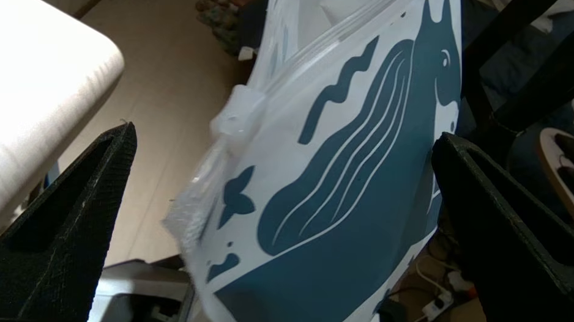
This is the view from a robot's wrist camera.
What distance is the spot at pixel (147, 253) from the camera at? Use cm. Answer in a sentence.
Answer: It's roughly 108.0 centimeters from the lens.
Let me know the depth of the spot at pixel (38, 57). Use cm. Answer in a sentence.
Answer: That's 39.3 centimeters.
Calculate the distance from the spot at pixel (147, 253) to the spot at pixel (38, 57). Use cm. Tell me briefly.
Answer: 79.1 centimeters or so.
